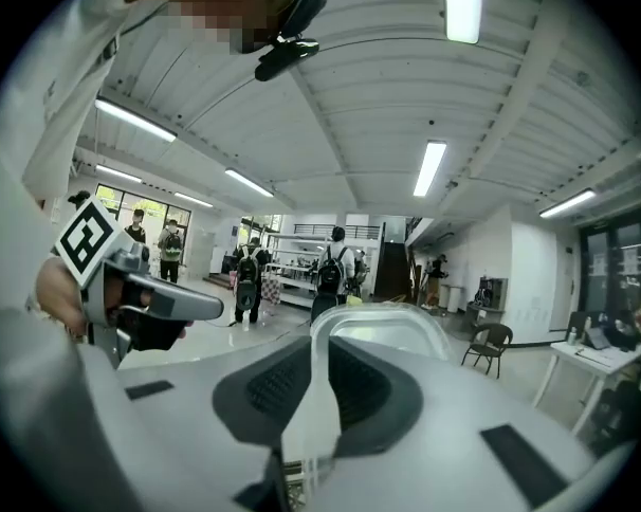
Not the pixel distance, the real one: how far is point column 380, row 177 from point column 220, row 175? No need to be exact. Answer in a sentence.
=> I'd say 3.4 m.
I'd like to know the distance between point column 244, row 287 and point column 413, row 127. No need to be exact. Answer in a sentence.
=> They're about 3.2 m apart.
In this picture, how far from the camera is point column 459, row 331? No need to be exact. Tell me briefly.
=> 2.7 m, roughly.
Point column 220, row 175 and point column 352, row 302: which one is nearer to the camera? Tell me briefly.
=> Point column 352, row 302.
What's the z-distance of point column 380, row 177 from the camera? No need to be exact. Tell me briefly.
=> Around 2.7 m.
